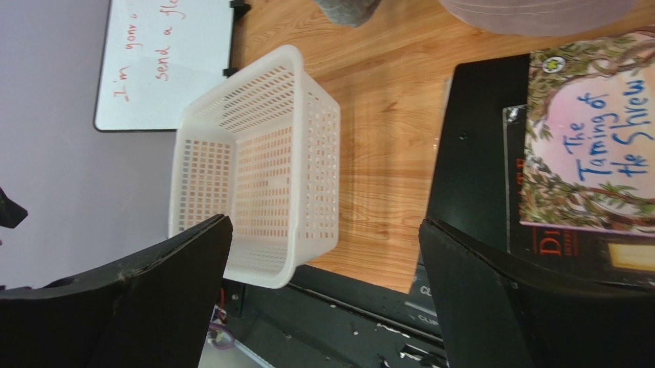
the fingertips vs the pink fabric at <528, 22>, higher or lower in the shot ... lower
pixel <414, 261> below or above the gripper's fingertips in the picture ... below
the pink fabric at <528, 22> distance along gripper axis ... 184 millimeters
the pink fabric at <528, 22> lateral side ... right
